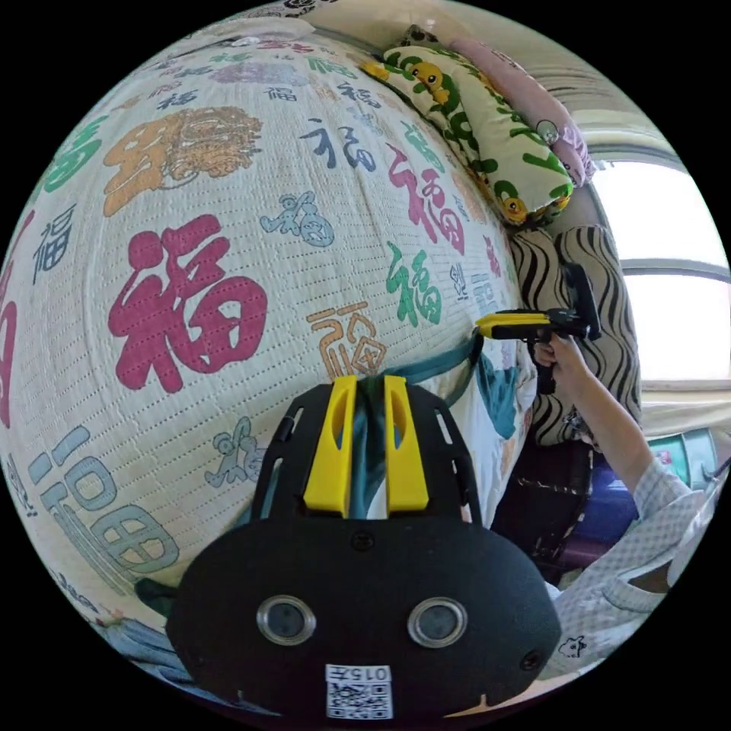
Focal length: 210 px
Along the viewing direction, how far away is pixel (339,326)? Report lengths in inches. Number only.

7.6

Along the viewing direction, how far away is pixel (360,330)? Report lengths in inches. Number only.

8.2

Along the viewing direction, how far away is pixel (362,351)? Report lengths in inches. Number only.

8.3

